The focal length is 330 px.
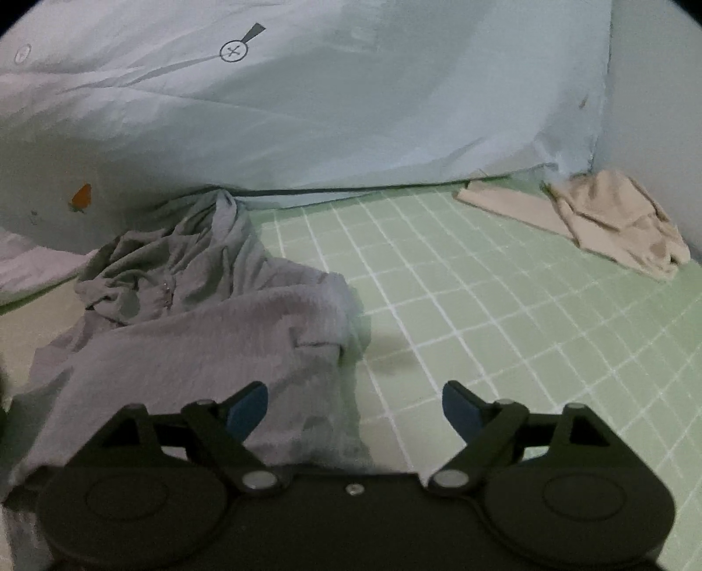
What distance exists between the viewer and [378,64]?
278 mm

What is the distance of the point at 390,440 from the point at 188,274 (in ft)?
0.76

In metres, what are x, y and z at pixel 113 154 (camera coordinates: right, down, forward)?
(-0.263, -0.163, 0.250)

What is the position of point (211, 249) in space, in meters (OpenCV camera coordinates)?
(-0.143, -0.055, 0.293)

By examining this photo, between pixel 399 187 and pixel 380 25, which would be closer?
pixel 380 25

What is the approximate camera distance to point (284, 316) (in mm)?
237

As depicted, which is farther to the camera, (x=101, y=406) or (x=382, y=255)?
(x=382, y=255)

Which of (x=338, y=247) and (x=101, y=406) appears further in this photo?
(x=338, y=247)

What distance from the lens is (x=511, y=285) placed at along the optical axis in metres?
0.29

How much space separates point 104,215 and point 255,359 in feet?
1.01

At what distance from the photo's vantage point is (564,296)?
0.915ft

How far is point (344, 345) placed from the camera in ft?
0.70

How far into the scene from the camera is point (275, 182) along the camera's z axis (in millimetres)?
354

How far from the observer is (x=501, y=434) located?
2.77 inches

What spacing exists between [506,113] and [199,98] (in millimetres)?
398

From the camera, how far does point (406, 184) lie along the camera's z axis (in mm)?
425

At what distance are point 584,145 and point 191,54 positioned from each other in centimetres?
72.9

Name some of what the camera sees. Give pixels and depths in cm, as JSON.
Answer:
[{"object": "crumpled grey garment", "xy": [189, 334], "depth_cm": 23.4}, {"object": "beige cloth", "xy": [614, 220], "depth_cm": 37.1}, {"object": "green checked sheet", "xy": [505, 330], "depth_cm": 25.0}, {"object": "pale blue quilt", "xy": [351, 123], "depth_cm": 32.5}]
